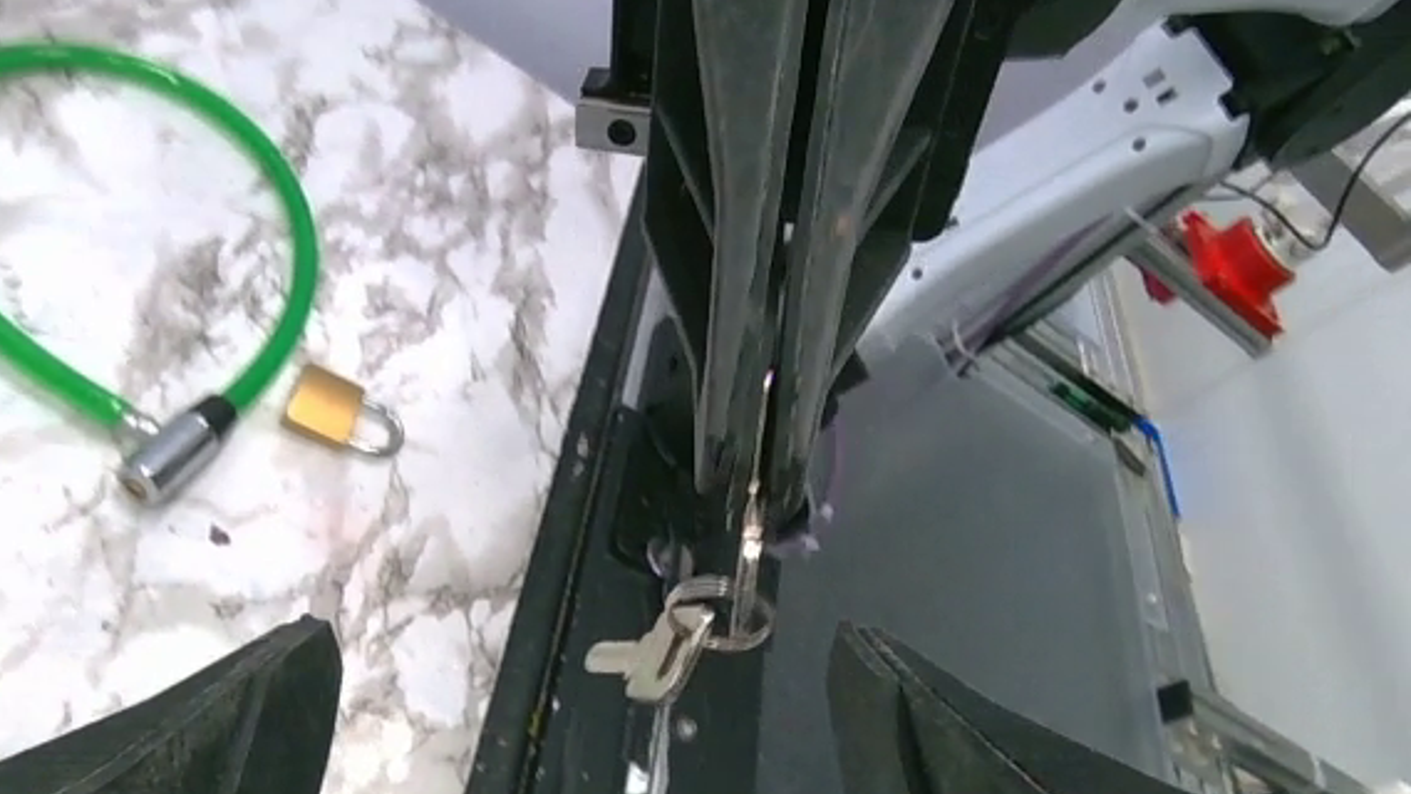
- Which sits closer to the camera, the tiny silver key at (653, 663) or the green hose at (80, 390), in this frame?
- Pretty sure it's the tiny silver key.
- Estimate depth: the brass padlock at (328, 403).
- About 46.9cm.
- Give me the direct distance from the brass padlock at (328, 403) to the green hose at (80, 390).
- My estimate is 10.7cm.
